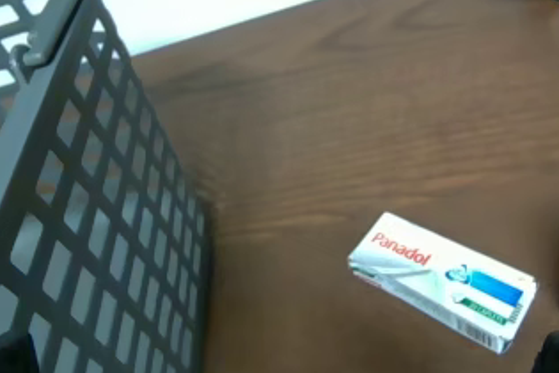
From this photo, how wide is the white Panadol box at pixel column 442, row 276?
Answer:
5.3 cm.
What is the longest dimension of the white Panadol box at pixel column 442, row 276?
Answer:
12.1 cm.
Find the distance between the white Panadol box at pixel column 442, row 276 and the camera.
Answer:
39.2 cm.
